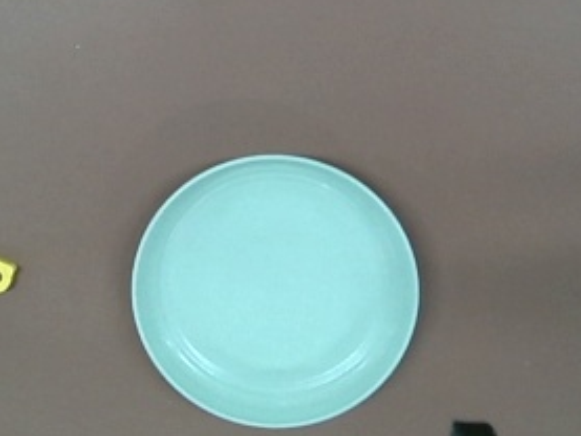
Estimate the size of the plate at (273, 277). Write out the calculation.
Physical span ≈ 19.9 cm
Opposite edges: (133, 291), (418, 291)
Span in pixels = 418 - 133 = 285 px
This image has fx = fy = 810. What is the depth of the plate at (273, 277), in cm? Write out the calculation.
Distance from the camera = focal length × physical span / span in pixels = 810 × 19.9 / 285 = 56.6 cm
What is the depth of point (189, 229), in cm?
57.6
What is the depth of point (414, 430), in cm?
60.1
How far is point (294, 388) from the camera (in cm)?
59.1
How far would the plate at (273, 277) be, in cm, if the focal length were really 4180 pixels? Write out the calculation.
Distance from the camera = focal length × physical span / span in pixels = 4180 × 19.9 / 285 = 291.9 cm
